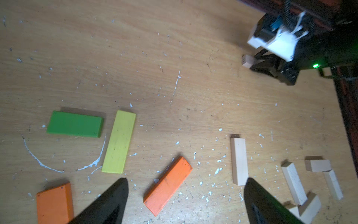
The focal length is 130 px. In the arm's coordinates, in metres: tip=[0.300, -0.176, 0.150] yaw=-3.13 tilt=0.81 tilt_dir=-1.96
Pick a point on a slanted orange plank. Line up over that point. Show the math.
Slanted orange plank: at (167, 185)
Spot straight below the gripper: (153, 164)
Gap right in the image ≈ 0.023 m
Gap up in the image ≈ -0.031 m
Image right, in the arm's axes = (cos(yaw), sin(yaw)) = (cos(-3.13), sin(-3.13)) = (-1.000, -0.012)
Image up, in the arm's axes = (-sin(yaw), cos(yaw)) = (0.012, -1.000)
Move = gap right × image right + gap up × image up = 0.023 × (-1.000, -0.012) + (-0.031) × (0.012, -1.000) = (-0.023, 0.031) m
Goal = tip + move = (0.300, -0.176) + (-0.023, 0.031) = (0.277, -0.145) m
Distance to move = √((-0.023)² + 0.031²) = 0.039 m
Already lined up (within 0.02 m)? 0.039 ≥ 0.02, so no
